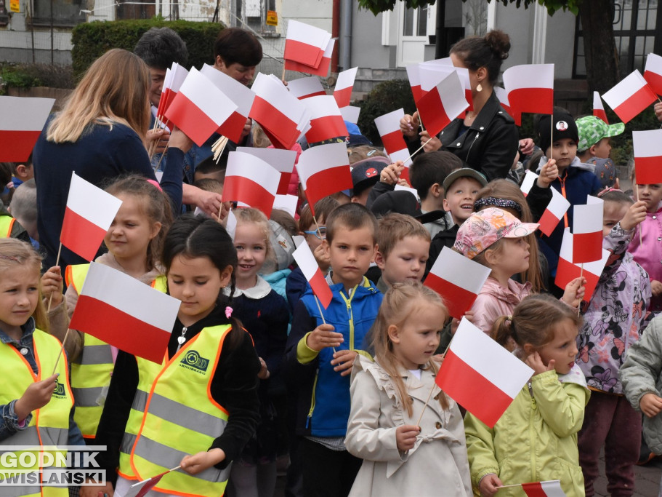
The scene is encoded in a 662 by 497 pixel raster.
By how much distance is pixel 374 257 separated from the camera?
3.81 metres

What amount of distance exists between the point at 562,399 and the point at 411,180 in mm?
1759

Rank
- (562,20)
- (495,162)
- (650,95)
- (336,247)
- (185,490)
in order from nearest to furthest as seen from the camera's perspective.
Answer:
(185,490)
(336,247)
(495,162)
(650,95)
(562,20)

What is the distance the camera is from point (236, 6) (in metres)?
20.8

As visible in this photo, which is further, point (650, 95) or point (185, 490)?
point (650, 95)

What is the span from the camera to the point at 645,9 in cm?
1755

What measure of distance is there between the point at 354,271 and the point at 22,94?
16.0m

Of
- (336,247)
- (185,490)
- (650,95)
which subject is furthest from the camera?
(650,95)

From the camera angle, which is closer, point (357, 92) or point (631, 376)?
point (631, 376)

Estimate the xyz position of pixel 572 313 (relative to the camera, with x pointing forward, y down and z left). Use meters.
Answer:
(3.38, 0.26, -0.95)

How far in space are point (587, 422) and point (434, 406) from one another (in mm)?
1652

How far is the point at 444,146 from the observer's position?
5.21 metres

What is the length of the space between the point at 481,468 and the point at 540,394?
0.36 m

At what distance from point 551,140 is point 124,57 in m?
2.70

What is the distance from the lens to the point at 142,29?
17.9 m

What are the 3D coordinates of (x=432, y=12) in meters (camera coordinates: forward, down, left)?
(19.10, -5.25, -2.27)

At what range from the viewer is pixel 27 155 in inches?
120

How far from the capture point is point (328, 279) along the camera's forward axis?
375cm

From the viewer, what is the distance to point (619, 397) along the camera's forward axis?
4.53 m

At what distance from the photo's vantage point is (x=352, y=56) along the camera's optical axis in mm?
19299

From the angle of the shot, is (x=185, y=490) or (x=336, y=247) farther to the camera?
(x=336, y=247)

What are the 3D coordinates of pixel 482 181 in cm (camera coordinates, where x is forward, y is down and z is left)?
(444, -35, -78)

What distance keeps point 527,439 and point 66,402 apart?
5.64 ft
